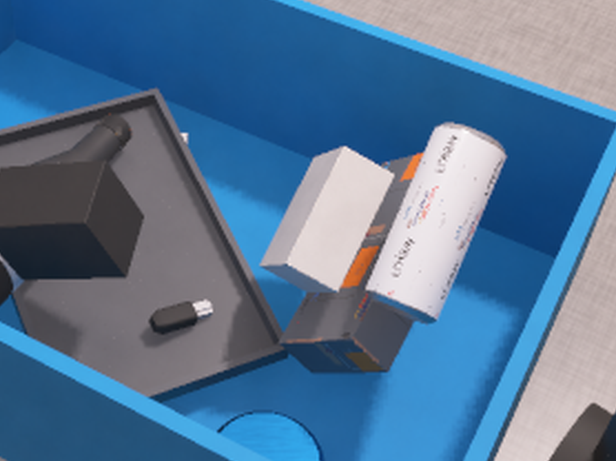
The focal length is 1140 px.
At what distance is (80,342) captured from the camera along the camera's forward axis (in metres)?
0.874

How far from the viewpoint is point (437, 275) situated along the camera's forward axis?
784mm

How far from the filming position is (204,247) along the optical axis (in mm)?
940

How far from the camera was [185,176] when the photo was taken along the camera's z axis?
977 mm

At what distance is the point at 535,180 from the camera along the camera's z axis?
953mm

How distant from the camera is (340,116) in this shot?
3.289 feet

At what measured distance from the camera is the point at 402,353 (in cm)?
92.8

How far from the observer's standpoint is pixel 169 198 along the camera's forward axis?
962 mm
